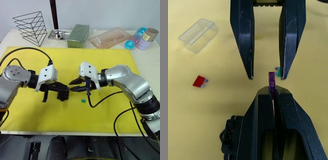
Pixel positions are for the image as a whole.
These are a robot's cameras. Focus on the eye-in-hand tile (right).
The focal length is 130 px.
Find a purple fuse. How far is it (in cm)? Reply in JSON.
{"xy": [271, 79], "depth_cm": 8.7}
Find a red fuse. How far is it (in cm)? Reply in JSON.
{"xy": [200, 81], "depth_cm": 21.0}
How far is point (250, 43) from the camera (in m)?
0.090
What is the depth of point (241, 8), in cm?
9.1
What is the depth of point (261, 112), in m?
0.065
